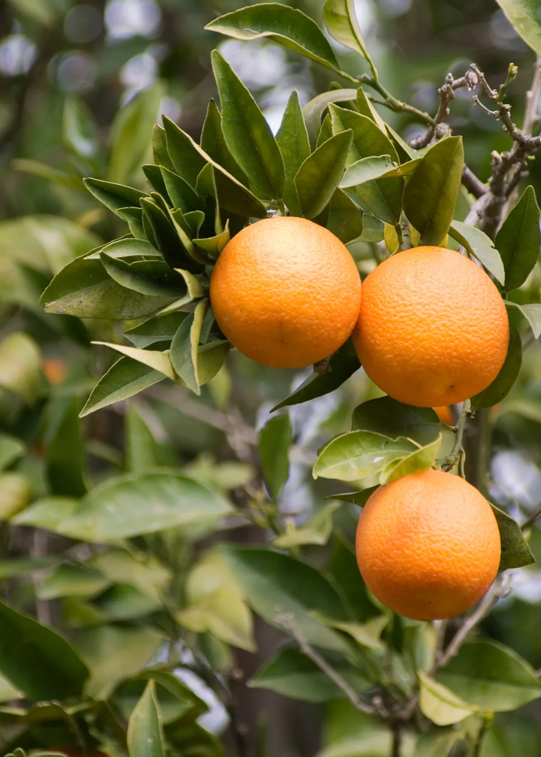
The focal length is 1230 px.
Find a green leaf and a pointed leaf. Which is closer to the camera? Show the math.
Green leaf: pixel (142, 506), depth ≈ 78.3 cm
Pointed leaf: pixel (248, 131), depth ≈ 57.5 cm
Compare the depths: 57.5 < 78.3
Closer: pointed leaf
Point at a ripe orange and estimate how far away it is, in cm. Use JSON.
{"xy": [430, 327], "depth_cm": 54.3}
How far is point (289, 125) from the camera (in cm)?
58.1
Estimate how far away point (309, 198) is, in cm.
57.3
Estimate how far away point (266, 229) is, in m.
0.55
